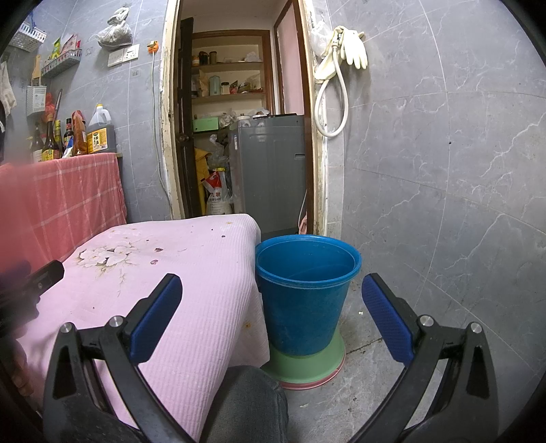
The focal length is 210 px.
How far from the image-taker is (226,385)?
0.197m

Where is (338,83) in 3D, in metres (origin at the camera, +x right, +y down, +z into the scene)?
(0.345, -0.664, 0.854)

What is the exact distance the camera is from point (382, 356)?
55.3cm

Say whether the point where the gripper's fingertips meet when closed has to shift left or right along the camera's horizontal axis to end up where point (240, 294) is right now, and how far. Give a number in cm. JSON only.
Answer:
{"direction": "left", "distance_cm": 3.9}

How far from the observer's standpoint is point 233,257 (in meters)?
0.325

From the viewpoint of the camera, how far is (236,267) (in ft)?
0.995

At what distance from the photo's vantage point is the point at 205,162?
1.745 metres

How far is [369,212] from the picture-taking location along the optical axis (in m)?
0.848

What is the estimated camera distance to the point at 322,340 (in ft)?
1.546

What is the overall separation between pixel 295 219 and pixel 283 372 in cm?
108.0

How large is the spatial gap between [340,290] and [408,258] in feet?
1.352

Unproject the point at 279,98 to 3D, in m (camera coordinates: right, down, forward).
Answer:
(0.108, -1.180, 1.863)

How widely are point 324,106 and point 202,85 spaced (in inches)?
60.32

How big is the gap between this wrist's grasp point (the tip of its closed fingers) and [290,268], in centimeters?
51.3

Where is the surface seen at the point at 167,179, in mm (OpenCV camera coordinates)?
(-452, -163, 844)

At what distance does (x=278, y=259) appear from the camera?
598mm

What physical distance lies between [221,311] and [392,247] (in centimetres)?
71.9

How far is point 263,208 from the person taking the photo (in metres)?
1.382

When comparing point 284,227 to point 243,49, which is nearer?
point 284,227

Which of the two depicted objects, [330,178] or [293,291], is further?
[330,178]

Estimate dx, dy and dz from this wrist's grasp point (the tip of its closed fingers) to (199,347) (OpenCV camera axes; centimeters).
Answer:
(-7.3, 10.1, 5.0)

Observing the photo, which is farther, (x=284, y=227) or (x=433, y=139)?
(x=284, y=227)

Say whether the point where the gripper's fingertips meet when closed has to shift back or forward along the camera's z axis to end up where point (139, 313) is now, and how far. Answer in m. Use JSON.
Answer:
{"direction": "back", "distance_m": 0.059}

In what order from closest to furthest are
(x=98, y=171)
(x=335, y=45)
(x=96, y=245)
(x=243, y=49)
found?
(x=96, y=245) → (x=98, y=171) → (x=335, y=45) → (x=243, y=49)

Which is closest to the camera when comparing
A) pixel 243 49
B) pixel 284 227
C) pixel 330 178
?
pixel 330 178

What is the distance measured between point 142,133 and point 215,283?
0.818m

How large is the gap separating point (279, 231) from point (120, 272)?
123.7cm
